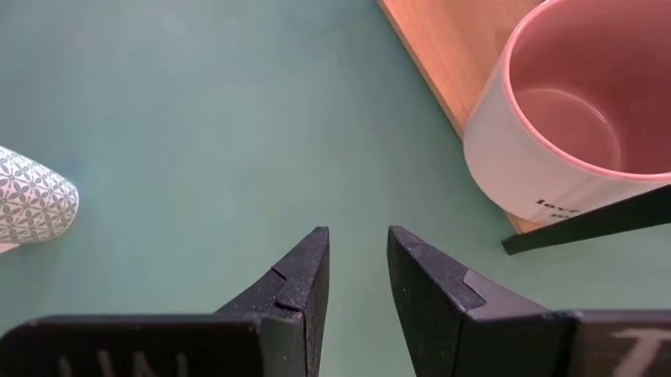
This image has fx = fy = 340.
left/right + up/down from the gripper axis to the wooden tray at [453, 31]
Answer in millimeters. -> Right: 85 mm / up: 77 mm.
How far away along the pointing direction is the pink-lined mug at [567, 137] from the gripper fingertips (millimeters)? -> 117 mm.
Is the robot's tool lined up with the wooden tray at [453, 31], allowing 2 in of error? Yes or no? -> No.
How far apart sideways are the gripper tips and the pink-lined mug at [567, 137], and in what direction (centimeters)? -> Right: 14 cm.
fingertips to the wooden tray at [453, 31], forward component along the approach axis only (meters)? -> 0.20 m.
